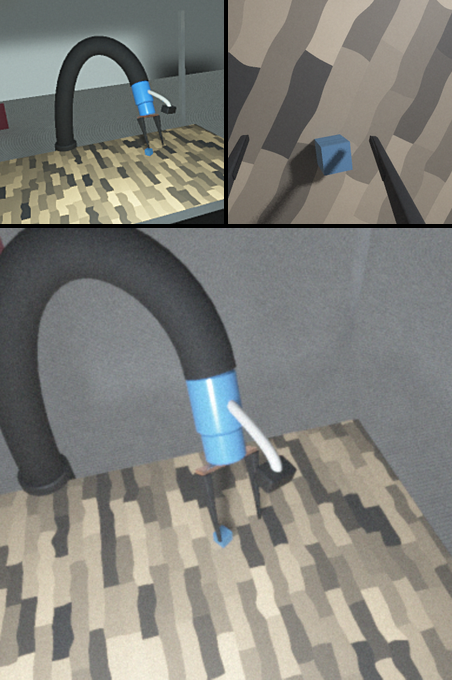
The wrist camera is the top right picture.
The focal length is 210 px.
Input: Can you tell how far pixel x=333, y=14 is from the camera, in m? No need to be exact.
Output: 0.15m
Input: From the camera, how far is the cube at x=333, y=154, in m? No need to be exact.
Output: 0.15m
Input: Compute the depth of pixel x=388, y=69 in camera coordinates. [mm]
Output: 173mm
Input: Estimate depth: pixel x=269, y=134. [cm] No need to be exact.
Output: 15cm
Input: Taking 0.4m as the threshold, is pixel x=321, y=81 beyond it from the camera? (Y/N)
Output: N
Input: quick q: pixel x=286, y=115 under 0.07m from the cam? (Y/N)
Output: N
